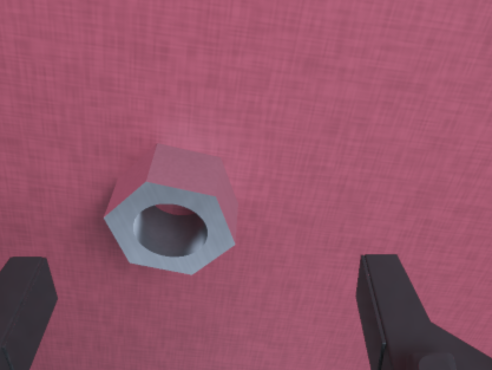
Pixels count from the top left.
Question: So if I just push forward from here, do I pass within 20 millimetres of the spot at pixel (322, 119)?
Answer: no

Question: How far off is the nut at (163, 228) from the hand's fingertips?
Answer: around 9.3 centimetres

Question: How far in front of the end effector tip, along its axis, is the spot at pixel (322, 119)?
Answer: around 7.7 centimetres

